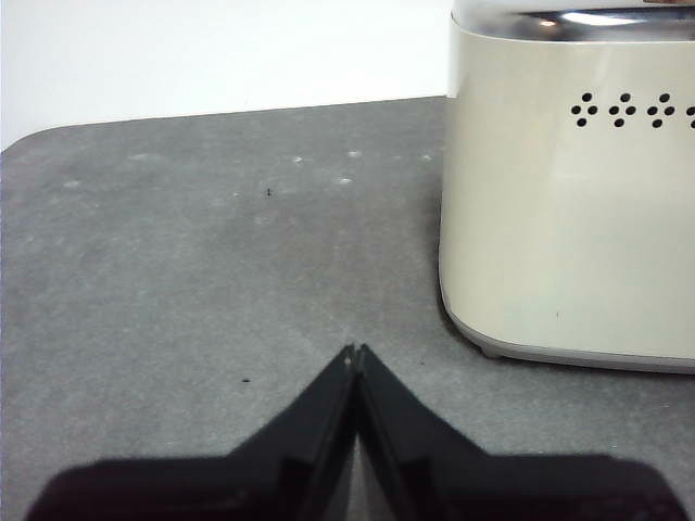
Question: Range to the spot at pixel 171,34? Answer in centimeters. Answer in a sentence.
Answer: From where the picture was taken, the spot at pixel 171,34 is about 64.6 cm away.

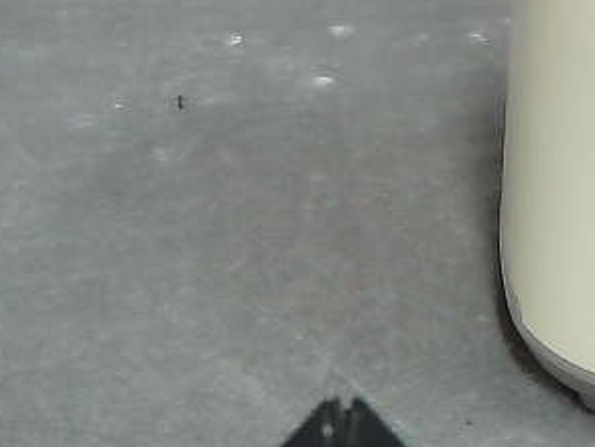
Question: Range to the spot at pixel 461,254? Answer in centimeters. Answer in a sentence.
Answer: From where the picture was taken, the spot at pixel 461,254 is about 34.8 cm away.

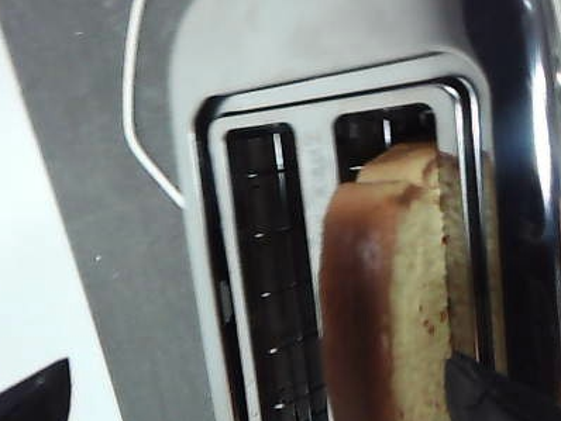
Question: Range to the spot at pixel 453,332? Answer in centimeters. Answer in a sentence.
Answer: From where the picture was taken, the spot at pixel 453,332 is about 18.8 cm away.

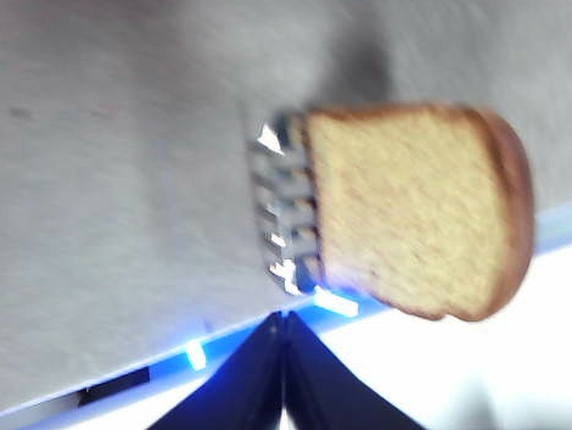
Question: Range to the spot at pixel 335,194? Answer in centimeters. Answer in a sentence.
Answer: From where the picture was taken, the spot at pixel 335,194 is about 32.6 cm away.

